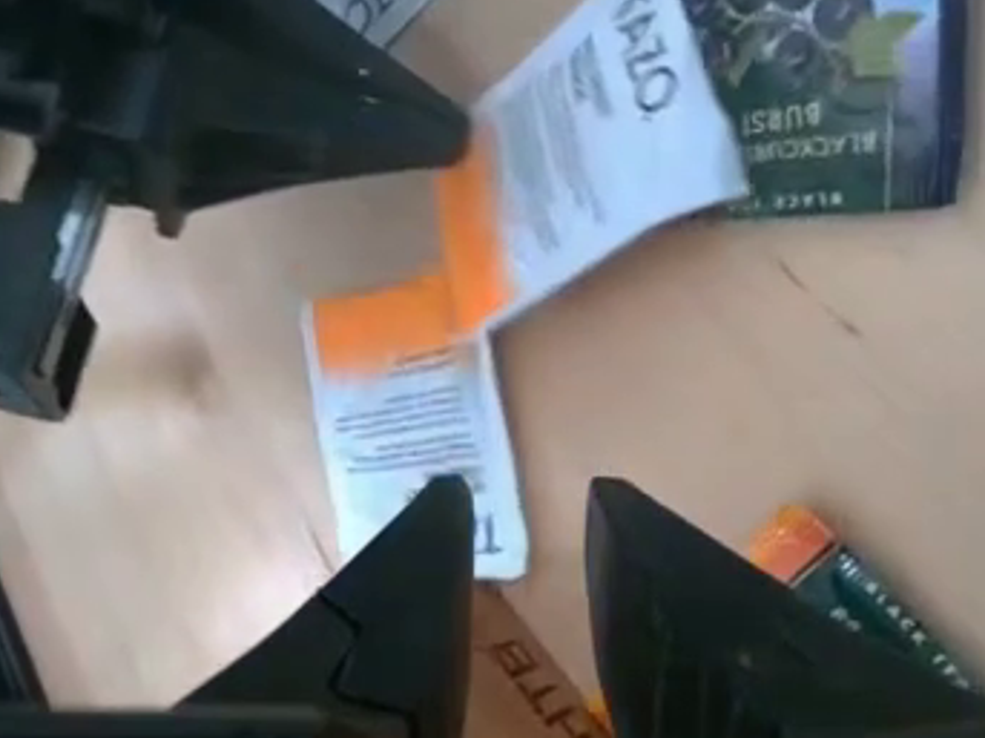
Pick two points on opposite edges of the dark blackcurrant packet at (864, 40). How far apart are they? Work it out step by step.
Physical size ≈ 4.9 cm
Edge pixels: (699, 40), (963, 40)
Size in the image = 963 - 699 = 264 px
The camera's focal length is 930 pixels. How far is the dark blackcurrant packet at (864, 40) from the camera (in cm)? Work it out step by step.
Depth = focal length · physical size / size in the image = 930 · 4.9 / 264 = 17.3 cm
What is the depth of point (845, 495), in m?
0.18
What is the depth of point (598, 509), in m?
0.10
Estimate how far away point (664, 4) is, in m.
0.20
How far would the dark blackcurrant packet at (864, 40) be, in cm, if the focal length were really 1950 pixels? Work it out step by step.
Depth = focal length · physical size / size in the image = 1950 · 4.9 / 264 = 36.2 cm
